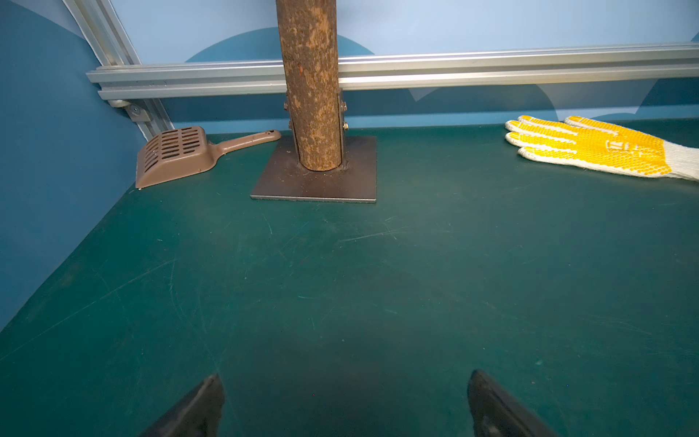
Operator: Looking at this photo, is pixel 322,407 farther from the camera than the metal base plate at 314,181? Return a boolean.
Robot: False
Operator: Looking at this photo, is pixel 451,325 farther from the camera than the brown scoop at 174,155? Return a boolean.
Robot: False
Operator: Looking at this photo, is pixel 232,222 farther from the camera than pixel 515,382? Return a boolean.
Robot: True
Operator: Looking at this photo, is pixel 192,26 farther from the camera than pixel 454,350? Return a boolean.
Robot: True
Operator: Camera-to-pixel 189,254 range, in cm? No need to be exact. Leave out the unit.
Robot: 23
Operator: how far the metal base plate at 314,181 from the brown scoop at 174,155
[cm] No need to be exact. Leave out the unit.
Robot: 19
